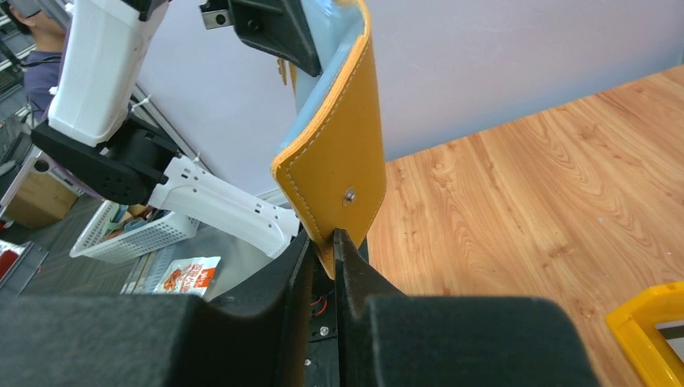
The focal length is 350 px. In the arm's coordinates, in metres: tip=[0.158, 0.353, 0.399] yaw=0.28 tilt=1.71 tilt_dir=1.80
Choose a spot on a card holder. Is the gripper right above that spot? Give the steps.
Card holder: at (335, 169)
Where the gripper would land: (325, 237)
Error right in the picture ≈ 0.014 m
Error up in the picture ≈ 0.006 m
Picture right, in the arm's axes = (cos(yaw), sin(yaw)) = (cos(0.28), sin(0.28)) = (0.961, 0.276)
Picture up, in the arm's axes = (-sin(yaw), cos(yaw)) = (-0.276, 0.961)
Move = error right * picture right + error up * picture up = 0.014 * (0.961, 0.276) + 0.006 * (-0.276, 0.961) = (0.012, 0.010) m
New position = tip + move = (0.158, 0.353) + (0.012, 0.010) = (0.170, 0.363) m
Distance to move = sqrt(0.012^2 + 0.010^2) = 0.016 m
Lined up (within 0.02 m)? 0.016 < 0.02, so yes
